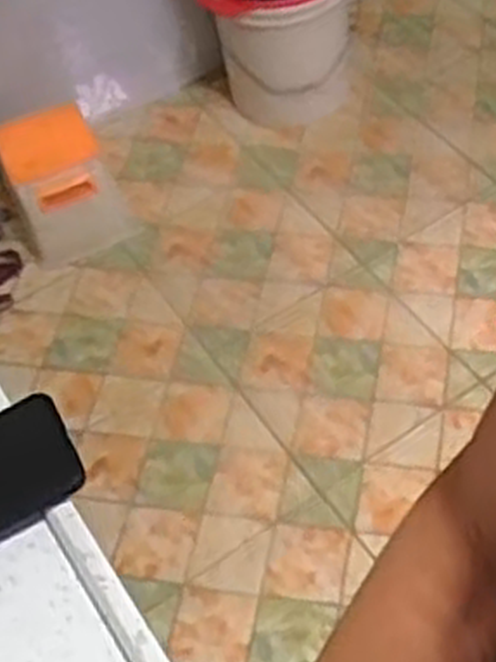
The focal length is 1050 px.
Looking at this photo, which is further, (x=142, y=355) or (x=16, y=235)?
(x=16, y=235)

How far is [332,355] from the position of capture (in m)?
1.643

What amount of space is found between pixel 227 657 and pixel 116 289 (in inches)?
26.85

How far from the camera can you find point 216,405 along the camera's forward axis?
165.7 cm

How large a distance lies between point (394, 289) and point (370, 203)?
18.0cm

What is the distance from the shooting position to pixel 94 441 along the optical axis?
5.311ft

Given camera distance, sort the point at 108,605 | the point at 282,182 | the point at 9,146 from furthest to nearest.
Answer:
the point at 282,182 → the point at 9,146 → the point at 108,605

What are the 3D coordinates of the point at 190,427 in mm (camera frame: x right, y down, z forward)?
(-86, 146, 1638)

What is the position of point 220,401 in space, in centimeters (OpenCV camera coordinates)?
(-4.2, 10.8, 166.2)

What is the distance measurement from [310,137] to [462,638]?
62.85 inches

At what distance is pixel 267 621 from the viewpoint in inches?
54.98

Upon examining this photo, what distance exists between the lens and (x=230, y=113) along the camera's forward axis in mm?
1958

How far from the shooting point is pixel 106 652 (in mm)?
577

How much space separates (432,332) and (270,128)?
52.2cm

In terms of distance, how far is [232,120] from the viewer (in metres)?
1.953

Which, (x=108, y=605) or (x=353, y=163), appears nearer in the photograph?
(x=108, y=605)

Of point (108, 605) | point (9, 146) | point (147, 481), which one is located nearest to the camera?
point (108, 605)

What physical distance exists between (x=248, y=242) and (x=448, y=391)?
0.477 meters

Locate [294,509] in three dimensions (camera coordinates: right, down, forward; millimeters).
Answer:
(67, 248, 1507)

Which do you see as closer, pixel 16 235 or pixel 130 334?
pixel 130 334

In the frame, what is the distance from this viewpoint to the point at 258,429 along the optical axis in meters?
1.627

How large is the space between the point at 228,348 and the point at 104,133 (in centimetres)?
52.0

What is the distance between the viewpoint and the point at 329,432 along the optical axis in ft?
5.186
